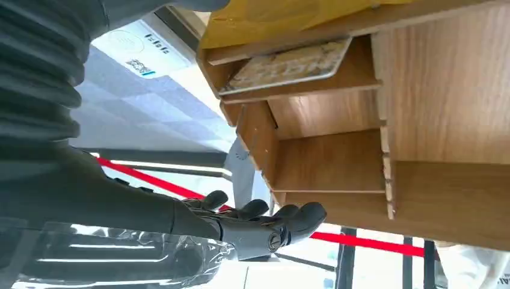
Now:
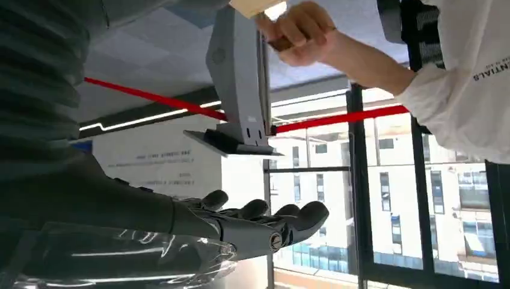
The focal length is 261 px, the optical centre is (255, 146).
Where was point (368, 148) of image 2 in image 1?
[357, 253]
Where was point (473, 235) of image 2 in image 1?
out of view
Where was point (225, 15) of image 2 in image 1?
hidden
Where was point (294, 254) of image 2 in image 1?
out of view
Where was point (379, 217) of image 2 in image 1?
out of view
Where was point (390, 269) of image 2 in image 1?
out of view
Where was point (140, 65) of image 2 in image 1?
[159, 120]
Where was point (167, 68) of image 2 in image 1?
[183, 129]
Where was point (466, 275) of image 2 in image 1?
out of view
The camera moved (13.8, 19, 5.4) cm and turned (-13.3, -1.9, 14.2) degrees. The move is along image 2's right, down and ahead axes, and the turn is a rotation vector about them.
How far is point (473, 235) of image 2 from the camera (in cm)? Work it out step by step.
Match in image 1: out of view, so can't triangulate
Depth ≈ 268.0 cm
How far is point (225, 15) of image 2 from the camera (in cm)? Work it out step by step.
Match in image 1: hidden, so can't triangulate
Depth ≈ 133.8 cm
